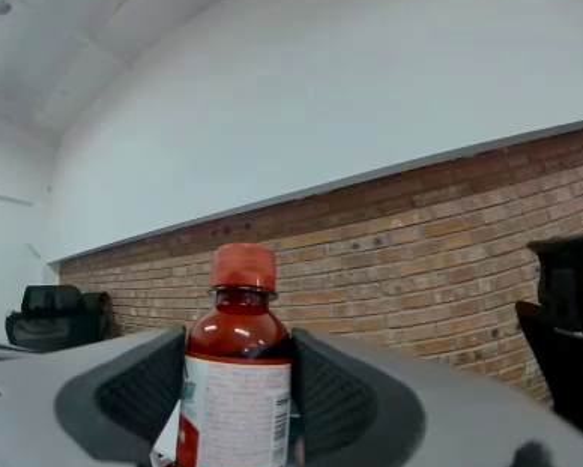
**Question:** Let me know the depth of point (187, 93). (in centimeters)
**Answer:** 111.9

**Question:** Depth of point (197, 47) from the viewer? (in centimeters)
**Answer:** 116.0

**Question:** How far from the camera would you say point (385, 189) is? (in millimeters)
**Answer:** 874

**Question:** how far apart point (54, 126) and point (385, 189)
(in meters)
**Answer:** 3.771

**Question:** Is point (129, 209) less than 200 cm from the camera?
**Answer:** Yes

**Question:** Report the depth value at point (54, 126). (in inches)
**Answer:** 70.8

